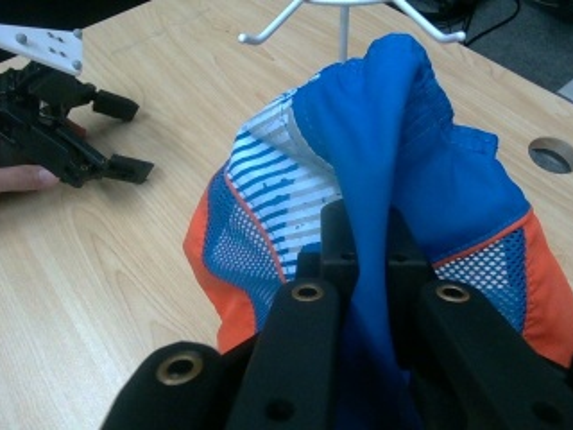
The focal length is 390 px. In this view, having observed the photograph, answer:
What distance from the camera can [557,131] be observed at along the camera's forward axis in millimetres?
389

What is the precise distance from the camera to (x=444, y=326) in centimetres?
6.2

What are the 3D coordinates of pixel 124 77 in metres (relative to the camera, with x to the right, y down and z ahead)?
(-0.195, -0.166, 0.486)

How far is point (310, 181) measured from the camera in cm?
13.0

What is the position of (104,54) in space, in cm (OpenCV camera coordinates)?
(-23.1, -20.5, 51.5)

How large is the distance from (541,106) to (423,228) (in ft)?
1.310

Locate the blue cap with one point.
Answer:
(405, 153)

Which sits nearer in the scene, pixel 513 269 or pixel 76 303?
pixel 513 269

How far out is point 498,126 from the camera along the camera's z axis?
15.70 inches

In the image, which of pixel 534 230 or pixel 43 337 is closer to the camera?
pixel 534 230

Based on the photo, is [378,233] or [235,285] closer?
[378,233]

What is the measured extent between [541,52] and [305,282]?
1793 millimetres

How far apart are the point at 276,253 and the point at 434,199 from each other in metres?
0.054

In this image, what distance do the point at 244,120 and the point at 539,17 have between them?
5.708ft

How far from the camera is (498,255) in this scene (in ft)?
0.362

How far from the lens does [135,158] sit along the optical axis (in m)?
0.413

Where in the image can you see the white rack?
[346, 18]

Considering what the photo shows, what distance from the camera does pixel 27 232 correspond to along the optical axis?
0.373 m

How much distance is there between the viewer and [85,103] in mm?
407
